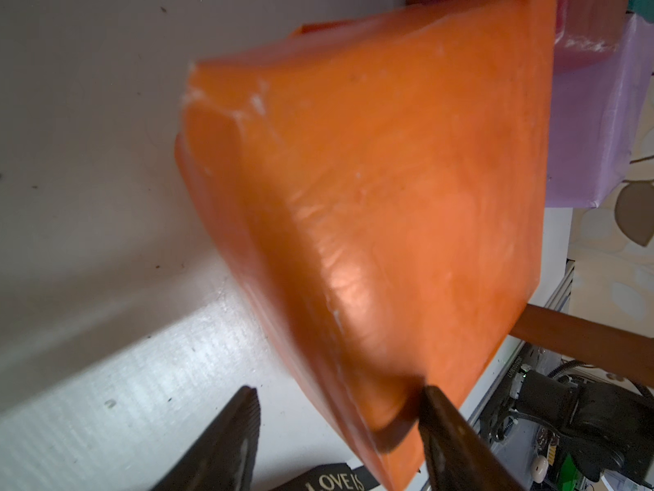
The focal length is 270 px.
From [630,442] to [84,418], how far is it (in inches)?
19.59

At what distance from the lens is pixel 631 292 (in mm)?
499

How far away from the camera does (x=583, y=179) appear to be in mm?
212

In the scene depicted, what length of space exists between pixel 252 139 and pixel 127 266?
0.279 feet

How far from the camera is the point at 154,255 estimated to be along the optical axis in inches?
4.18

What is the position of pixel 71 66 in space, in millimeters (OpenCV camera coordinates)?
(-76, -50, 85)

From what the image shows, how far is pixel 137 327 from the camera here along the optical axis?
0.353 ft

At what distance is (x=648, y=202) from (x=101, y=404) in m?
0.72

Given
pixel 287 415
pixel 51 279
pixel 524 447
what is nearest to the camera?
pixel 51 279

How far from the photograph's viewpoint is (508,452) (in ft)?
1.56

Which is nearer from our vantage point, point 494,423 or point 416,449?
point 416,449

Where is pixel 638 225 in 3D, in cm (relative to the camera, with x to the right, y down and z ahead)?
(55.4, -3.4, 45.8)

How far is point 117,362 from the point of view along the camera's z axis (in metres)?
0.11

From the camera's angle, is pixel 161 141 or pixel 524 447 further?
pixel 524 447

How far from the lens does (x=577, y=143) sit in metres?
0.21

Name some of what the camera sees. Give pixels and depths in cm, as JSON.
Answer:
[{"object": "orange gift box", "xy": [373, 192], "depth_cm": 6.0}]

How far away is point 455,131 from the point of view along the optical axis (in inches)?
2.88

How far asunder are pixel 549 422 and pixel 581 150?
351 mm
